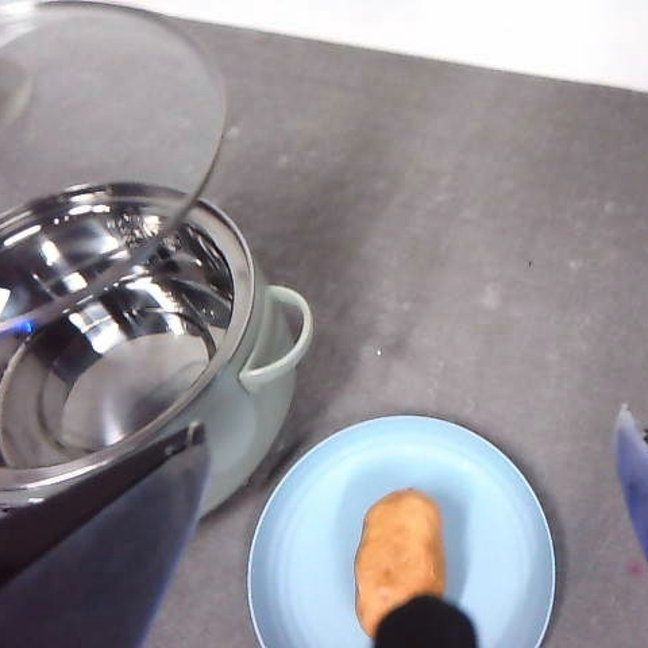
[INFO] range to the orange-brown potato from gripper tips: 10.4 inches.
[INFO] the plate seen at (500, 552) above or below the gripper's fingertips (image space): Below.
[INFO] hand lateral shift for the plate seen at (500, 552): Right 2.3 inches.
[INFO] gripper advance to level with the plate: 8.6 inches.
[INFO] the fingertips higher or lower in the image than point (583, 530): Higher.
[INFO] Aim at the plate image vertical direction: Down.
